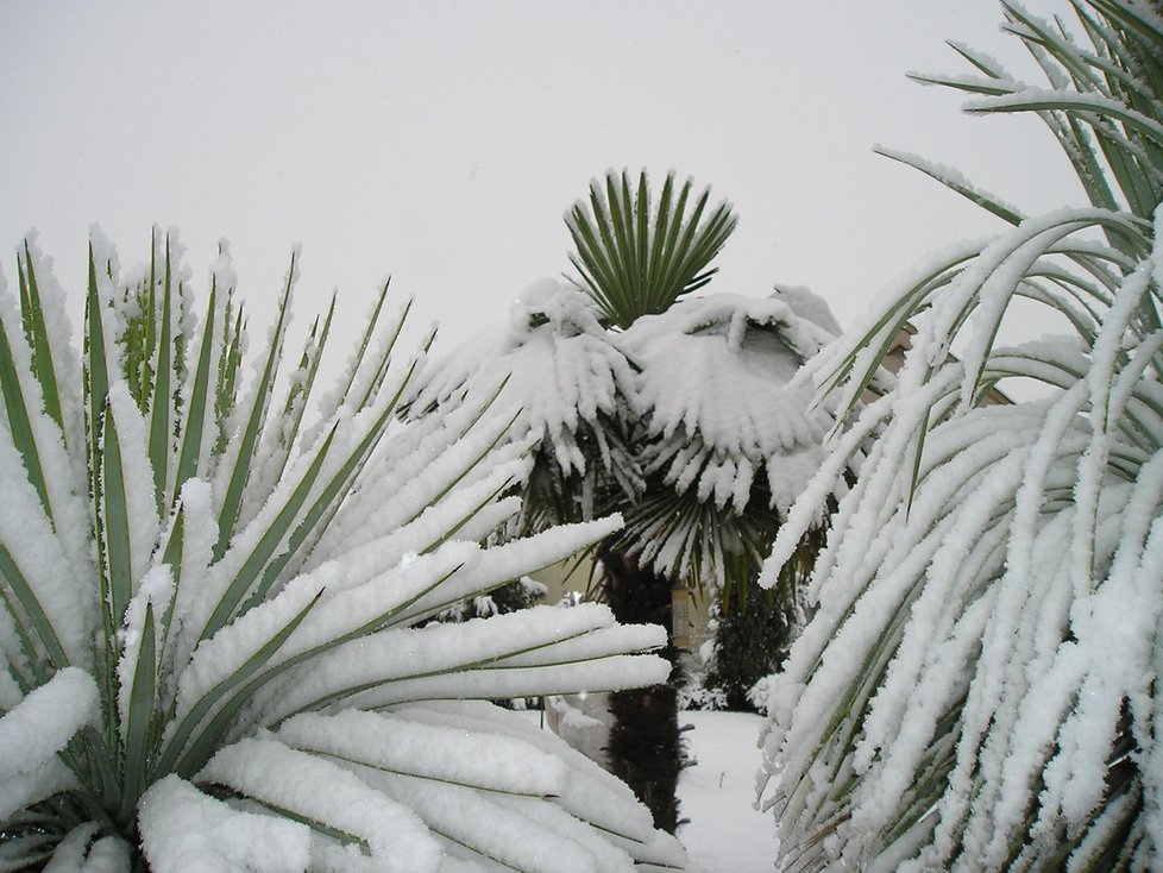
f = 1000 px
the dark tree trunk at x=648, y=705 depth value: 148in
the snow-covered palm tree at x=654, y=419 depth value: 140in
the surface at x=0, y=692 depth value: 51in
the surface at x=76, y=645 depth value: 52in
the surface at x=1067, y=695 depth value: 60in
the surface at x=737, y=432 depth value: 133in
